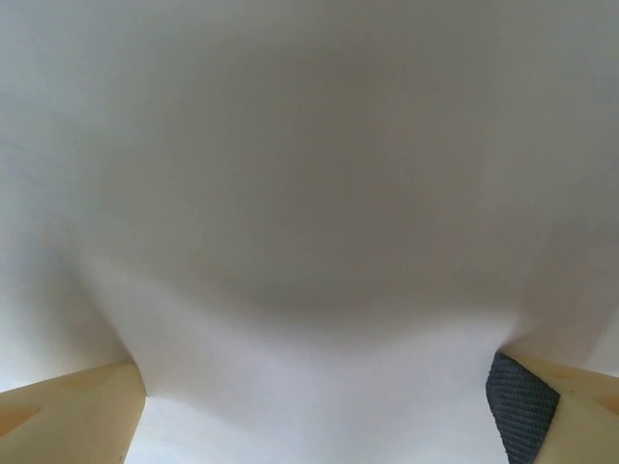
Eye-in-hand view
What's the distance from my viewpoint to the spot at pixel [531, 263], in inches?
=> Around 3 in.
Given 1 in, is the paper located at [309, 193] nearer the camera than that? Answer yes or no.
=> No
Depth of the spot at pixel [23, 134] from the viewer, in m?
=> Looks like 0.06 m.
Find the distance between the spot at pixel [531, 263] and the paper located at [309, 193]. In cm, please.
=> Close to 5 cm.
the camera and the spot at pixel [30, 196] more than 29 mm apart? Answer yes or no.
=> Yes
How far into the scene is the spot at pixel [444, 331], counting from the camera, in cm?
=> That's 8 cm.
